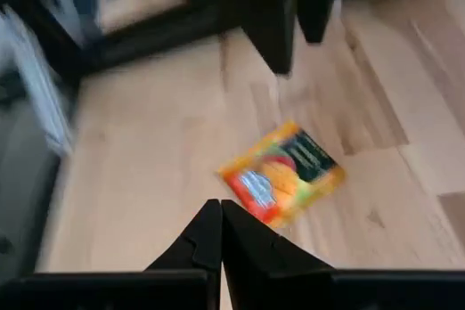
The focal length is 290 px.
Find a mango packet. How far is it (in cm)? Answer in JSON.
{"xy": [285, 173], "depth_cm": 23.0}
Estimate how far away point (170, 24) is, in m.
0.366
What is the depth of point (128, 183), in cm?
28.7
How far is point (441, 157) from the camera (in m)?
0.198
